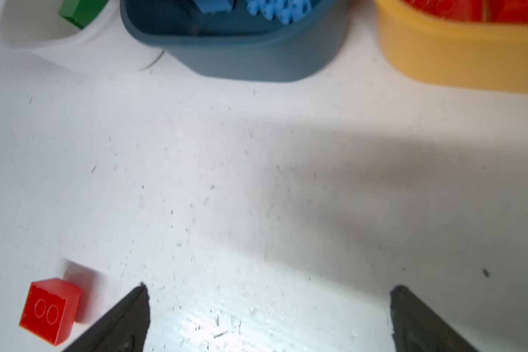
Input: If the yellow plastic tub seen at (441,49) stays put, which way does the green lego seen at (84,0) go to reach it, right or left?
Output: right
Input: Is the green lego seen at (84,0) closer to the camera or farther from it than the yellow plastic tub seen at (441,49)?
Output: farther
